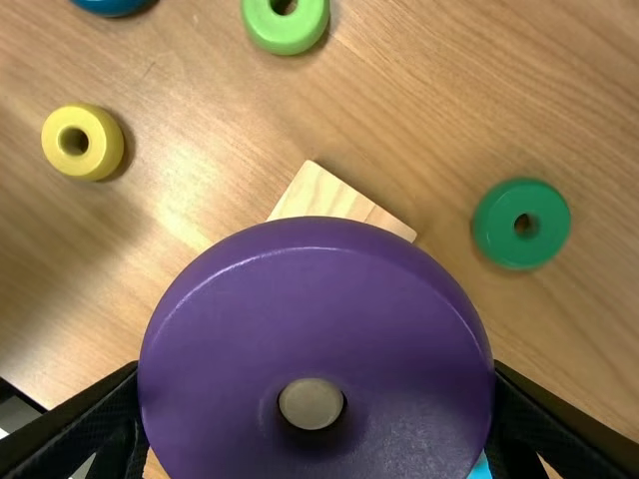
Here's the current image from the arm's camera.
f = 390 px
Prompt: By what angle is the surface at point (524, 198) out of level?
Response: 1 degree.

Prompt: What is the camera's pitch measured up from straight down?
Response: 9 degrees.

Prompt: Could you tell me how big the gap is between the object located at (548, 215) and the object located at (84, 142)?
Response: 23.0cm.

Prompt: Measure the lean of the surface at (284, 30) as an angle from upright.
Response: 86 degrees.

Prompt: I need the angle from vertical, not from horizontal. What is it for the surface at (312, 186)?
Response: 86 degrees.

